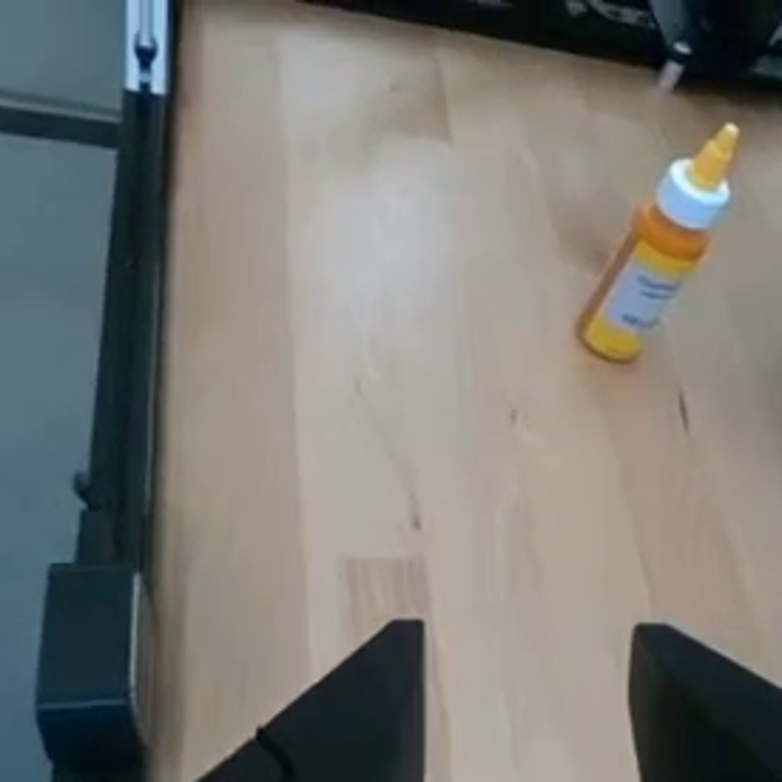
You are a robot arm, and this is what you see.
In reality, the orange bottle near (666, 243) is 1.3 in wide.
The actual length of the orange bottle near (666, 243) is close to 4.5 in.
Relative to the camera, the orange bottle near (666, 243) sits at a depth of 15.3 in.
